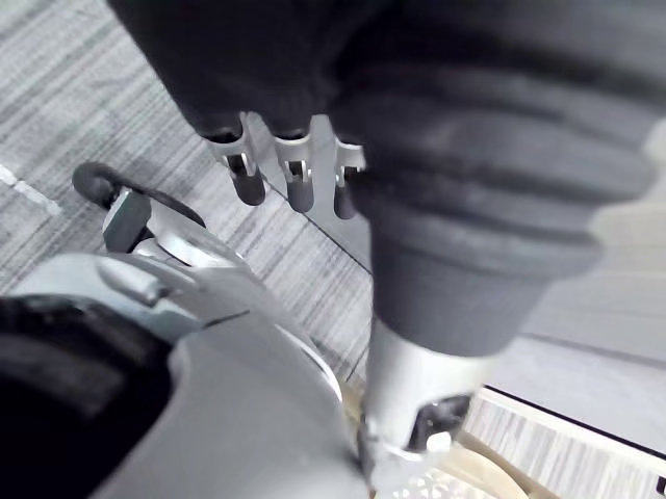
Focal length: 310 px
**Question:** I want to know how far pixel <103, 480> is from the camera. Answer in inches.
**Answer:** 2.7 inches.

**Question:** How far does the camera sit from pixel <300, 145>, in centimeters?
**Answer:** 14.6 centimeters.

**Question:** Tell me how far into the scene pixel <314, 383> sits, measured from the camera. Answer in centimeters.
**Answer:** 13.6 centimeters.

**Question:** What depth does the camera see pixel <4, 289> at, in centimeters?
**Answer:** 46.4 centimeters.

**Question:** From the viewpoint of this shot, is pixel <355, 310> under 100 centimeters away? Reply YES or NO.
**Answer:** YES.

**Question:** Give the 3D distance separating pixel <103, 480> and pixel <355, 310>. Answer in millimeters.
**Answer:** 675 millimeters.

